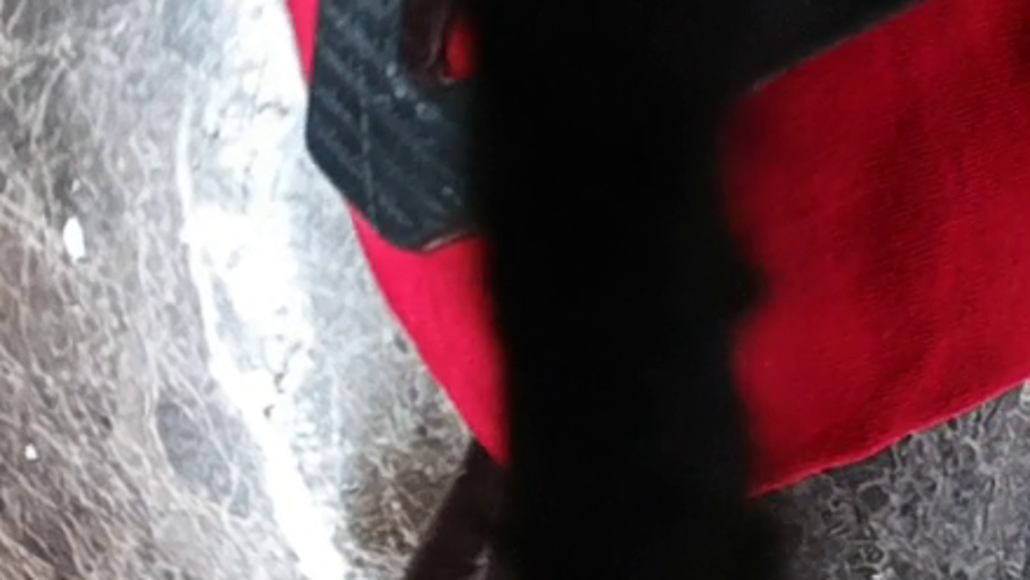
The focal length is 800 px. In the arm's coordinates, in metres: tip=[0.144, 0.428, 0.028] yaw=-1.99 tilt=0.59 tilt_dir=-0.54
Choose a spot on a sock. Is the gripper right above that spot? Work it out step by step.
Sock: at (949, 254)
Going straight down, the gripper lands at: (572, 421)
Error right in the image ≈ 0.048 m
Error up in the image ≈ 0.022 m
Image right, in the arm's axes = (cos(yaw), sin(yaw)) = (cos(-1.99), sin(-1.99)) = (-0.407, -0.913)
Image up, in the arm's axes = (-sin(yaw), cos(yaw)) = (0.913, -0.407)
Move = error right · image right + error up · image up = 0.048 · (-0.407, -0.913) + 0.022 · (0.913, -0.407) = (0.001, -0.053) m
Goal = tip + move = (0.144, 0.428) + (0.001, -0.053) = (0.145, 0.375) m
Distance to move = √(0.001² + (-0.053)²) = 0.053 m
Lined up (within 0.02 m)? 0.053 ≥ 0.02, so no
